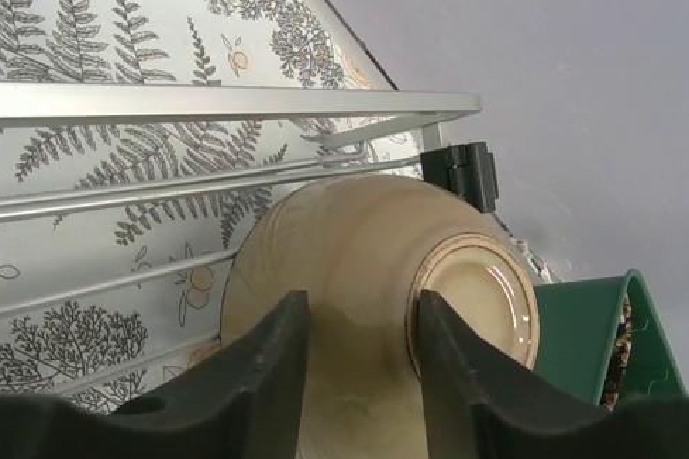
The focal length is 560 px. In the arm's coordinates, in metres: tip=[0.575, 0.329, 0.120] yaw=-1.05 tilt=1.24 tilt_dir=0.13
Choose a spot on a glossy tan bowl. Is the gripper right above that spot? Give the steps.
Glossy tan bowl: at (369, 240)
Spot straight below the gripper: (363, 302)
Offset right in the picture ≈ -0.002 m
Offset up in the picture ≈ 0.016 m
Picture right, in the arm's axes = (cos(yaw), sin(yaw)) = (cos(-1.05), sin(-1.05)) = (0.498, -0.867)
Picture up, in the arm's axes = (-sin(yaw), cos(yaw)) = (0.867, 0.498)
Move = offset right × picture right + offset up × picture up = -0.002 × (0.498, -0.867) + 0.016 × (0.867, 0.498) = (0.013, 0.010) m
New position = tip + move = (0.575, 0.329) + (0.013, 0.010) = (0.588, 0.339) m
Length of the move = √(0.013² + 0.010²) = 0.016 m
Lined up (within 0.02 m)? 0.016 < 0.02, so yes
